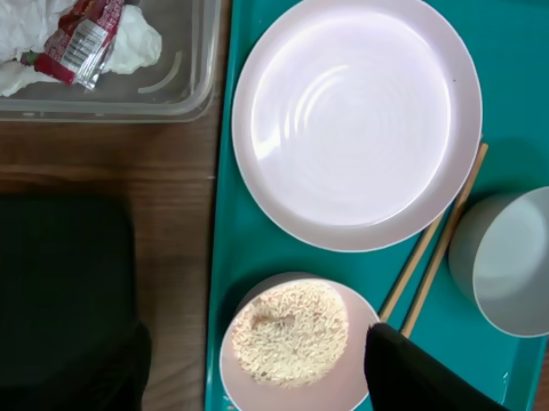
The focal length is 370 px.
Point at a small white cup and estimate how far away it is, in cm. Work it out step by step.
Position in the image: (531, 241)
Edge pixels: (521, 194), (544, 333)
Apparent span = sqrt((544 - 521)**2 + (333 - 194)**2) = 141 px
True span ~ 11.2 cm
Depth = focal length * true span / apparent span = 370 * 11.2 / 141 = 29.4 cm
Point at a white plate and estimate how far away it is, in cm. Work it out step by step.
Position in the image: (358, 102)
Edge pixels: (232, 125), (480, 125)
Apparent span = 480 - 232 = 248 px
True span ~ 18.5 cm
Depth = focal length * true span / apparent span = 370 * 18.5 / 248 = 27.6 cm
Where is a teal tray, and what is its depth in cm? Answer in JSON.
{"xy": [541, 41], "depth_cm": 29.1}
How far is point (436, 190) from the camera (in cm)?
29.0
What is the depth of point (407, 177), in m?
0.292
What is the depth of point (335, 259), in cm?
30.1
